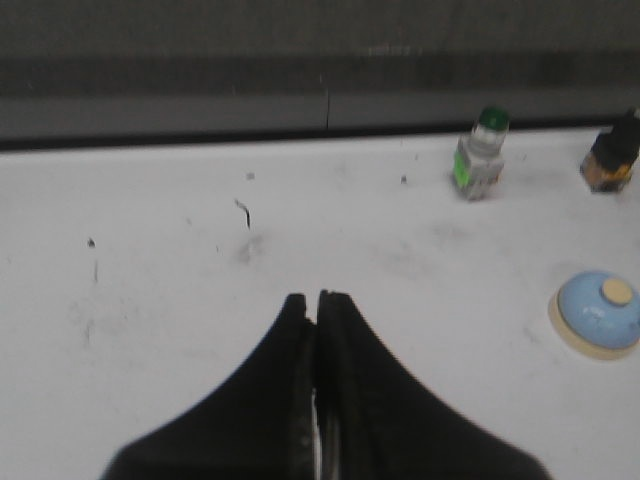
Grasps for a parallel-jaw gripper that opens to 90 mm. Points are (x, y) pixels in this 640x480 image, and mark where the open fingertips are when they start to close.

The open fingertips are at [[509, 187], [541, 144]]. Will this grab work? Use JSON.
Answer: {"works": false, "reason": "misses"}

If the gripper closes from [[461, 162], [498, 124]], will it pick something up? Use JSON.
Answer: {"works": true}

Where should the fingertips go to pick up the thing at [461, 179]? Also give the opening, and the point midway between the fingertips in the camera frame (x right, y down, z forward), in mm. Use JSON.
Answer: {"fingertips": [[455, 136], [512, 154]], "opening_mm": 49, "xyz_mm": [139, -62, 421]}

